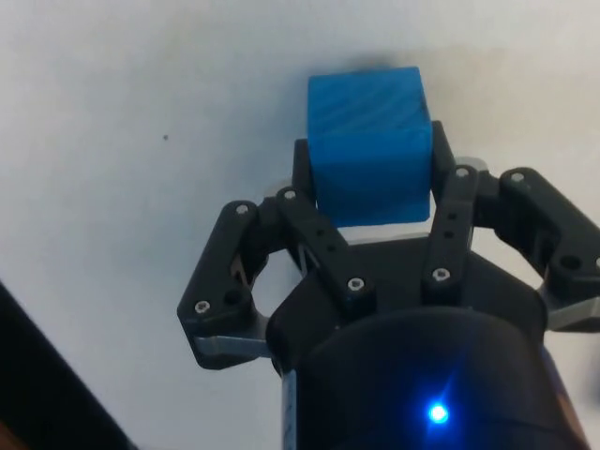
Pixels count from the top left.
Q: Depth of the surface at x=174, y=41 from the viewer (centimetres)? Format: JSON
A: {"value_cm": 27.6}
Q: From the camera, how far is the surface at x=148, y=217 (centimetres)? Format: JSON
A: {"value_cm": 36.4}
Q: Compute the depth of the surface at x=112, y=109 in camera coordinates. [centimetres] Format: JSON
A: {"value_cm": 30.7}
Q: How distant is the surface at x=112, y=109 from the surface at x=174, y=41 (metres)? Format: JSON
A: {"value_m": 0.057}
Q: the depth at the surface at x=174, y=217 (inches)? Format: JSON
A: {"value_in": 14.3}
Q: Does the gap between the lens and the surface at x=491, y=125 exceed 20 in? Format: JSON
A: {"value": false}
